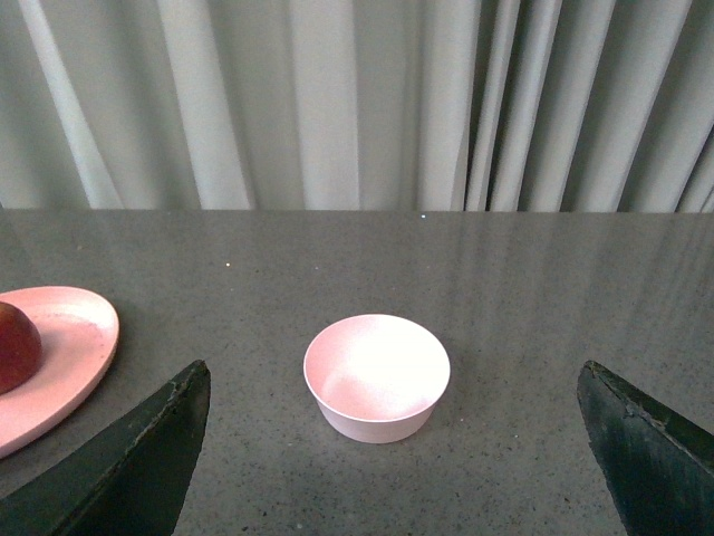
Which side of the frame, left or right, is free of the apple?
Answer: right
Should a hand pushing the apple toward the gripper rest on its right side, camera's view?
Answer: no
